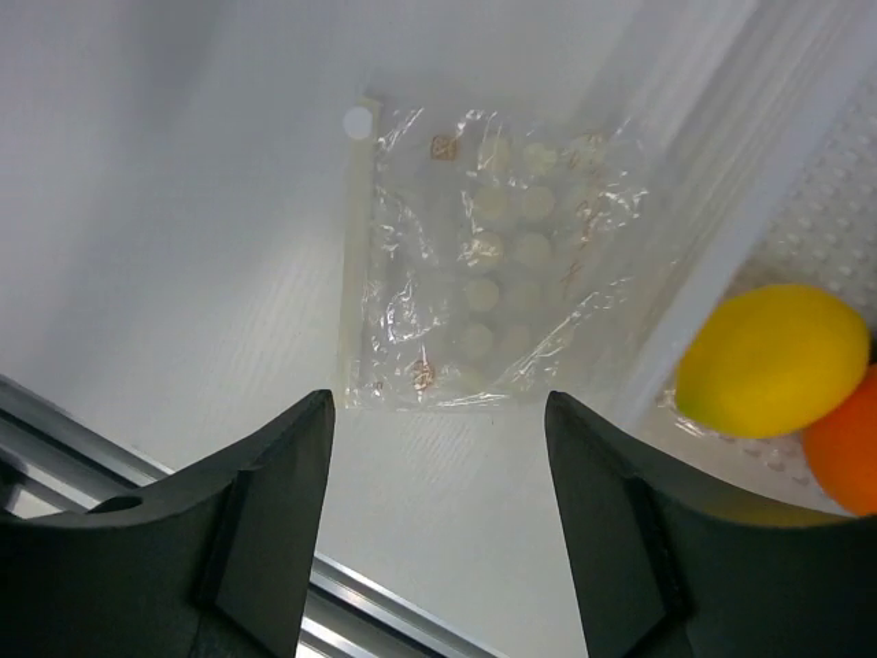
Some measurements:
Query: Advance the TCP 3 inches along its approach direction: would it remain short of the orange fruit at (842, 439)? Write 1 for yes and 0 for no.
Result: 0
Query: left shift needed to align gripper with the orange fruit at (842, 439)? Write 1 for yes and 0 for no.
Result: 0
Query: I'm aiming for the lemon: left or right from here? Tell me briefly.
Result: Right.
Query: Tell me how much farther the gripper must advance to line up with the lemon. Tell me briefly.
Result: Still 2.2 inches.
